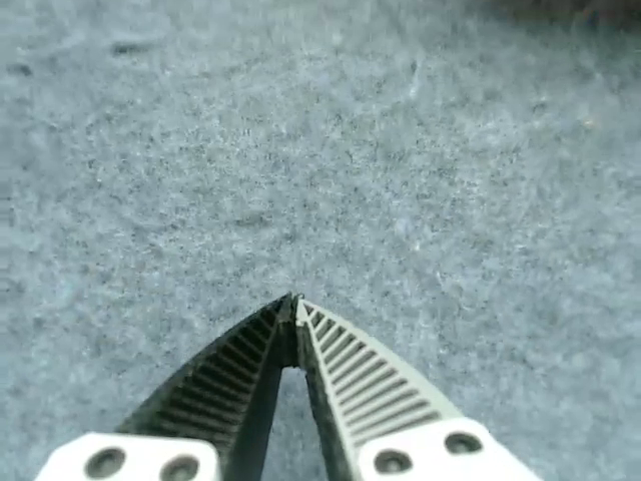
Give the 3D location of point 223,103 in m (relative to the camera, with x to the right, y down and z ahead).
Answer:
(-0.031, -0.044, 0.146)

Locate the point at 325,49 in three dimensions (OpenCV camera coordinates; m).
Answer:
(0.001, -0.062, 0.147)

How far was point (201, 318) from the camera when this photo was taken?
13.9cm

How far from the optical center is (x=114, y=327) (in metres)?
0.140

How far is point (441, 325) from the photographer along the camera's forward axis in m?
0.135

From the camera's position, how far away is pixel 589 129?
14.0 cm

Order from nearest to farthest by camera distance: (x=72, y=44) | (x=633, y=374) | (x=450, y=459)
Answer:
(x=450, y=459), (x=633, y=374), (x=72, y=44)

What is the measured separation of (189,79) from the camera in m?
0.148

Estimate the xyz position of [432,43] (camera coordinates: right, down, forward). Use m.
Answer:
(0.036, -0.063, 0.146)

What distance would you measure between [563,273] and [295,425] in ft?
0.300

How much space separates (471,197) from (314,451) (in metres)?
0.089

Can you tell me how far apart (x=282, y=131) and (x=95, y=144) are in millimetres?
61

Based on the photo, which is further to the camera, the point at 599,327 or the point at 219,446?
the point at 599,327

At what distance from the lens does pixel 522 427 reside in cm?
13.1

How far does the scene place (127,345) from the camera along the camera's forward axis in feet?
0.456

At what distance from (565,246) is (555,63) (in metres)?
0.058

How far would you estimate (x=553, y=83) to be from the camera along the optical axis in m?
0.142

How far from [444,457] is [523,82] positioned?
0.118 meters

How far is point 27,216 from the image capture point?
14.5cm

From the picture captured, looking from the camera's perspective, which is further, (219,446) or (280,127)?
(280,127)

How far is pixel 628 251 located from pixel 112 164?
0.529 feet

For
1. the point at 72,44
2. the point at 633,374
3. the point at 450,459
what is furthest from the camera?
the point at 72,44

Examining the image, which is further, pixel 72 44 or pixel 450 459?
pixel 72 44
